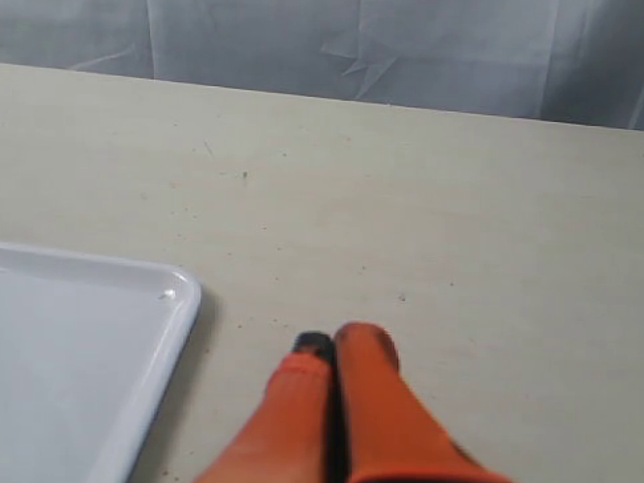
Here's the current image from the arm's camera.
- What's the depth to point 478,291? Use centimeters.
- 42.3 centimeters.
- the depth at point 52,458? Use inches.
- 11.7 inches.
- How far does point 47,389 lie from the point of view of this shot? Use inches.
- 12.8 inches.
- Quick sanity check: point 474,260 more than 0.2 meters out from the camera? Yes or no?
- Yes.
